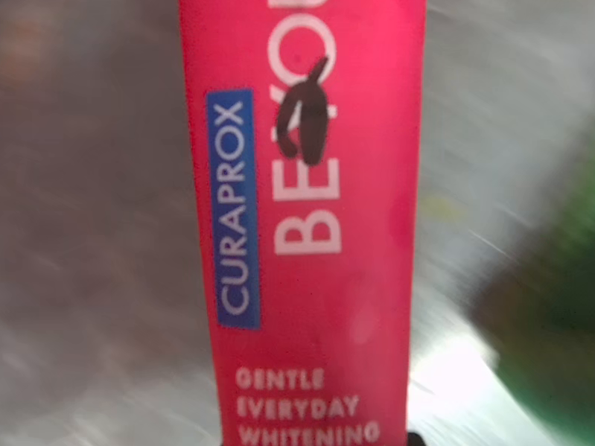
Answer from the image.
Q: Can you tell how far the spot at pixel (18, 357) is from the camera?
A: From where the picture was taken, the spot at pixel (18, 357) is about 134 millimeters away.
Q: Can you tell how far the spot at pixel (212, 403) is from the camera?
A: From where the picture was taken, the spot at pixel (212, 403) is about 132 millimeters away.
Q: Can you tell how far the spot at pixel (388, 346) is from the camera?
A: From where the picture was taken, the spot at pixel (388, 346) is about 76 millimeters away.
